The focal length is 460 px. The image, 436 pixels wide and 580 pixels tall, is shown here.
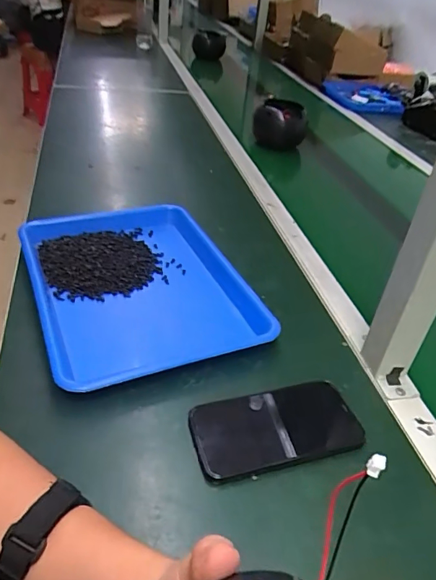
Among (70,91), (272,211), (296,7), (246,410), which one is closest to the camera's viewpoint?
(246,410)

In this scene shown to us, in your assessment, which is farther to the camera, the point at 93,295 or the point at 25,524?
the point at 93,295

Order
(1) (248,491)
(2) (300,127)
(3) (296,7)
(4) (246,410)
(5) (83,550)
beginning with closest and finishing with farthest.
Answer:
(5) (83,550) < (1) (248,491) < (4) (246,410) < (2) (300,127) < (3) (296,7)

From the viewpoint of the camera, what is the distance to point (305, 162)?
1.013 m

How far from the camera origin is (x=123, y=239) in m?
0.679

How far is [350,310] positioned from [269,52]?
136.6cm

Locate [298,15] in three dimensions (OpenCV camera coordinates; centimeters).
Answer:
(28.0, -96.3, 160.5)

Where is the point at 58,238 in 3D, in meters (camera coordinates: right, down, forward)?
(-0.230, -0.074, 0.661)

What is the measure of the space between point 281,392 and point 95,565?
24.3 cm

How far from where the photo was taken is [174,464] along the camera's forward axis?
40.5 centimetres

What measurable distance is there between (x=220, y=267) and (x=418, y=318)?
0.868 feet

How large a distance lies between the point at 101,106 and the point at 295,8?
0.805 meters

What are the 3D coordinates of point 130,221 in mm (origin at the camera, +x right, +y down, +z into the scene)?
(-136, -108, 716)

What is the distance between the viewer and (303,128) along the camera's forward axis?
1.000 m

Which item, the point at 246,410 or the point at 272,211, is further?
the point at 272,211

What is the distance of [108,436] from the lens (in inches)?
16.88

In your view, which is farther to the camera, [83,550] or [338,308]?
[338,308]

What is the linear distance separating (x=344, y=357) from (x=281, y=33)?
161.8cm

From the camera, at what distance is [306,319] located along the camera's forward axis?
22.89 inches

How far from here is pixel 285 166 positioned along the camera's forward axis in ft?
3.367

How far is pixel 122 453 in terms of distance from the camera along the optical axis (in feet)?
1.360

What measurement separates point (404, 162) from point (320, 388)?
1.053 meters

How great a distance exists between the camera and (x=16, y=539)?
0.941 ft
